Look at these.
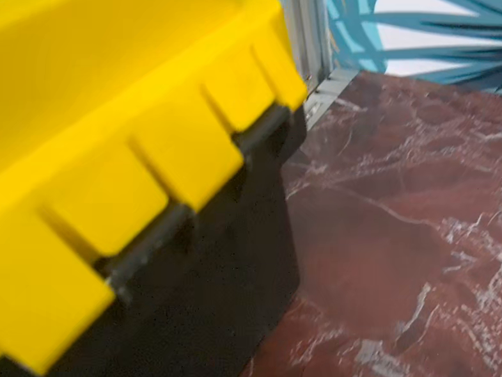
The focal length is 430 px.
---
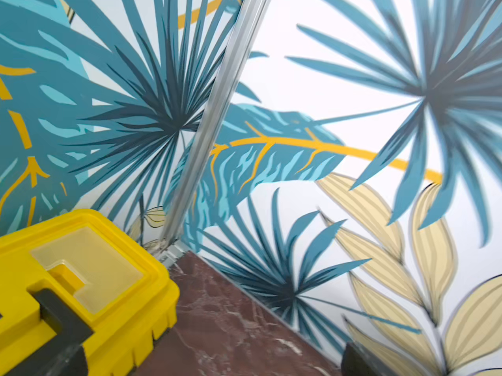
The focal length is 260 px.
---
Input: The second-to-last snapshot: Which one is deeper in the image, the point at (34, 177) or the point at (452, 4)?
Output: point at (452, 4)
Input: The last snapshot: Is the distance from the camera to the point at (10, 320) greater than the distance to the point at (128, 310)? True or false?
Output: False.
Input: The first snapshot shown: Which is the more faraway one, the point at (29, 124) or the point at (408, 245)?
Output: point at (408, 245)
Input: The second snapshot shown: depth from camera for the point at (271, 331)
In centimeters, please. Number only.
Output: 52.2
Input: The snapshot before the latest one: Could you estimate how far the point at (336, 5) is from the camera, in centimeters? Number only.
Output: 47.3
